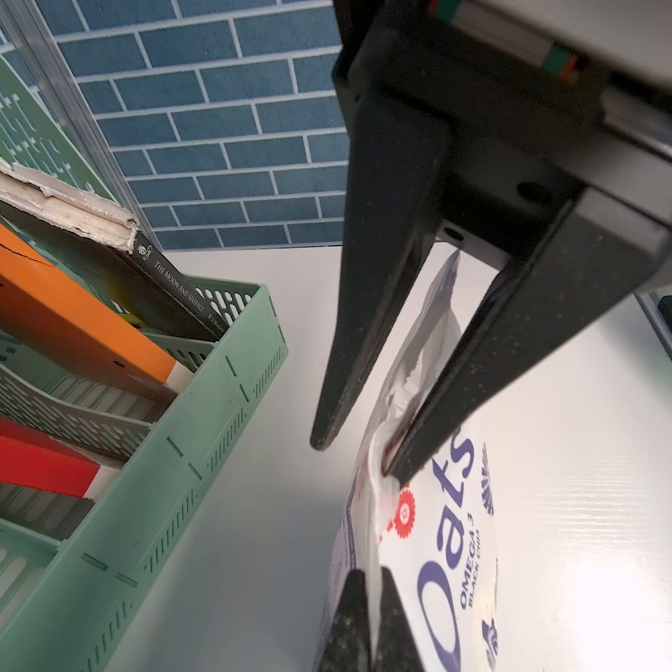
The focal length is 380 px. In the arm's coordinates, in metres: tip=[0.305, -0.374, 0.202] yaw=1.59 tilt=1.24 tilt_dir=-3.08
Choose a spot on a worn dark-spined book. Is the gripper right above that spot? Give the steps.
Worn dark-spined book: pixel (91, 234)
Going straight down, the gripper lands: below the picture
Gap right in the picture ≈ -0.159 m
Gap up in the picture ≈ 0.169 m
Picture right, in the arm's axes = (cos(yaw), sin(yaw)) = (cos(1.59), sin(1.59)) = (-0.019, 1.000)
Picture up, in the arm's axes = (-sin(yaw), cos(yaw)) = (-1.000, -0.019)
Move = gap right × picture right + gap up × picture up = -0.159 × (-0.019, 1.000) + 0.169 × (-1.000, -0.019) = (-0.166, -0.162) m
New position = tip + move = (0.305, -0.374) + (-0.166, -0.162) = (0.139, -0.536) m
Length of the move = √((-0.166)² + (-0.162)²) = 0.232 m
Lined up (within 0.02 m)? 0.232 ≥ 0.02, so no
